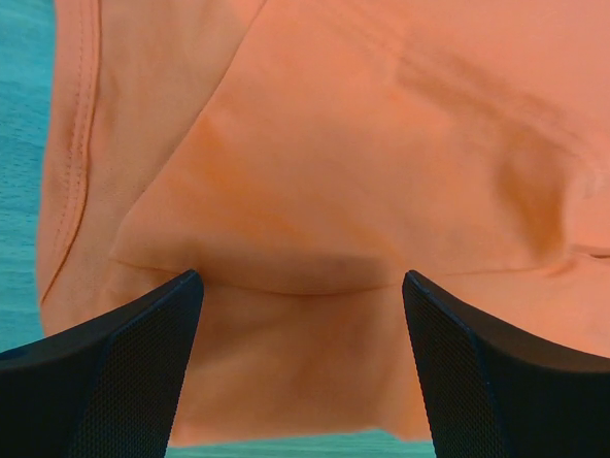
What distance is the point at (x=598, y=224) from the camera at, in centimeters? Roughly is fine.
19 centimeters.

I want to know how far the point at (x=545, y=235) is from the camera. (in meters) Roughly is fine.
0.18 meters.

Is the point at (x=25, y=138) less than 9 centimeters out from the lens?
No.

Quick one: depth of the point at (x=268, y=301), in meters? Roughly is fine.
0.17 meters.

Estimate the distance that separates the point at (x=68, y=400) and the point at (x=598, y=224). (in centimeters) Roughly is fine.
22 centimeters.

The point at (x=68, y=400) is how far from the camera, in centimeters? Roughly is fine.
7 centimeters.

